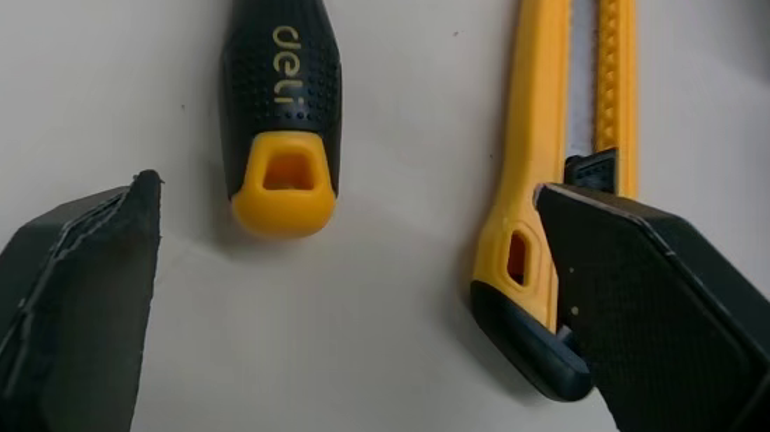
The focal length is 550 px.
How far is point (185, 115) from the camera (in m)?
0.122
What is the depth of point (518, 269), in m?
0.126
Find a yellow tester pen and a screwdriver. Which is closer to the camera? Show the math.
Yellow tester pen: pixel (571, 95), depth: about 15.4 cm
Screwdriver: pixel (280, 84), depth: about 11.4 cm
Compare the depths: 11.4 < 15.4
Closer: screwdriver
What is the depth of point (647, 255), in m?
0.069
